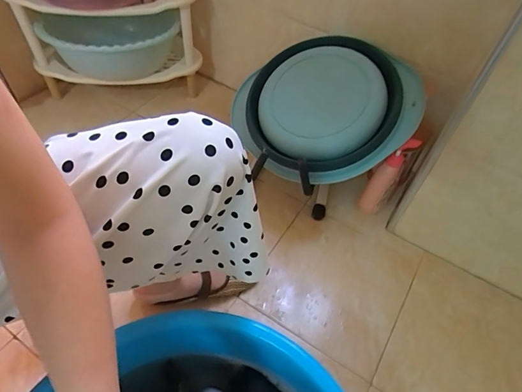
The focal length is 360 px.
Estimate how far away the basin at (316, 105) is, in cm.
79.5
